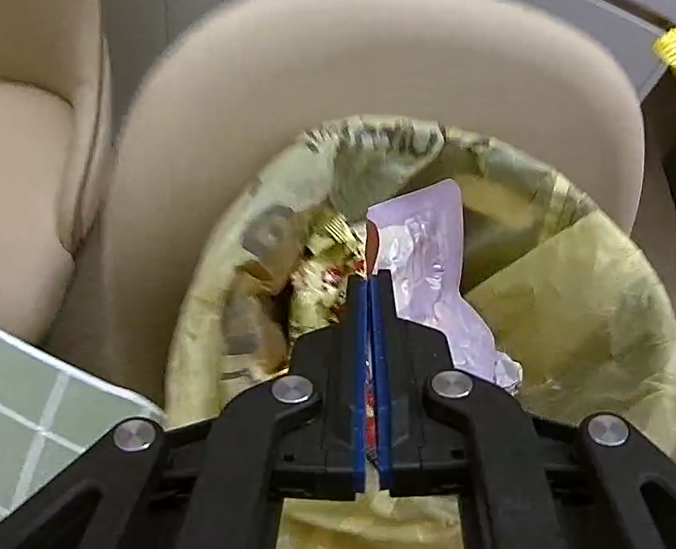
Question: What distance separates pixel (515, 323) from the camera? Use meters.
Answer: 0.296 meters

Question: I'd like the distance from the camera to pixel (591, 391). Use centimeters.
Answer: 23.6 centimeters

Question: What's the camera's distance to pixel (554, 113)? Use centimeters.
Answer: 28.1 centimeters

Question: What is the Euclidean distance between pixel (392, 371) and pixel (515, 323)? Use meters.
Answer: 0.226 meters

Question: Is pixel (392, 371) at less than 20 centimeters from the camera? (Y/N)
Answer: Y

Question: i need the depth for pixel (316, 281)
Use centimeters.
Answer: 26.2 centimeters

